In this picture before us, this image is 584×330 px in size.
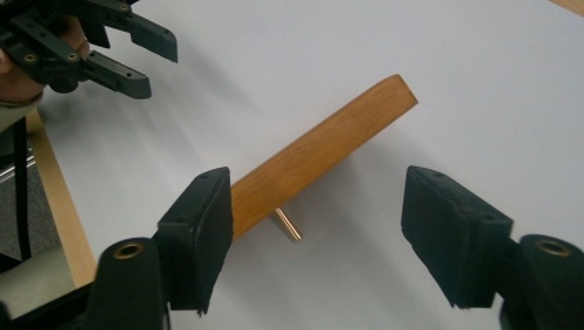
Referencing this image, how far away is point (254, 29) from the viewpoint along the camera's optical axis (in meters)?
0.348

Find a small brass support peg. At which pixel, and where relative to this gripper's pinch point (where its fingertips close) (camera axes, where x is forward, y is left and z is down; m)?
(287, 224), offset (0.130, 0.012, 0.042)

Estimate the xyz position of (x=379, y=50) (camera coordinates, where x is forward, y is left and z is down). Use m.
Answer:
(0.313, -0.092, -0.120)

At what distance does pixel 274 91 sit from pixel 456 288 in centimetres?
26.3

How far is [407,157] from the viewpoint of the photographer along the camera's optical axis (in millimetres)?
258

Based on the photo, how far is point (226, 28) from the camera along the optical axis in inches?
13.98

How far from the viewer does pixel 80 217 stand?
10.60 inches

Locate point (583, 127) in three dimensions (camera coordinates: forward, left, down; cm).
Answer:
(25.0, -24.5, -3.2)

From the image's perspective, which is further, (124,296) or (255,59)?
(255,59)

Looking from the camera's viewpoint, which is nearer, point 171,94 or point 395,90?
point 395,90

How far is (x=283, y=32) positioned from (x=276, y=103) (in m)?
0.100

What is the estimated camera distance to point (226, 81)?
31.9cm

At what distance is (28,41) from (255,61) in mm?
190

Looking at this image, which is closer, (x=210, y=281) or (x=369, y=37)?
(x=210, y=281)

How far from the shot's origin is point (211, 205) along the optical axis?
76 mm

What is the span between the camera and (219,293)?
8.99 inches

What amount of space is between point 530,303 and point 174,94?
331mm

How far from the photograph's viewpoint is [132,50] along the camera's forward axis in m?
0.356
